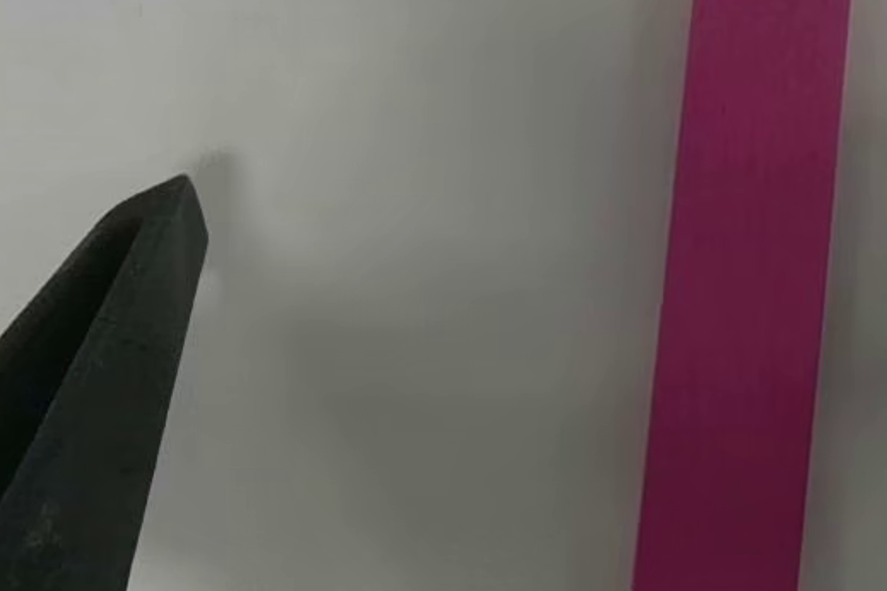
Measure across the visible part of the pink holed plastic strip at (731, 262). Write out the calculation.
True size ≈ 1.8 cm
Edge pixels: (668, 257), (826, 272)
Apparent size = √((826 - 668)² + (272 - 257)²) = 159 px
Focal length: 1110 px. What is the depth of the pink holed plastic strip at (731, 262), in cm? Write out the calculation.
Distance from the camera = focal length × true size / apparent size = 1110 × 1.8 / 159 = 12.6 cm
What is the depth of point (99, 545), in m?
0.092
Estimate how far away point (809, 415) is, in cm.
12.3
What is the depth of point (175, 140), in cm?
14.2
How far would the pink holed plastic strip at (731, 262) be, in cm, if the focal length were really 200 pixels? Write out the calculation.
Distance from the camera = focal length × true size / apparent size = 200 × 1.8 / 159 = 2.3 cm
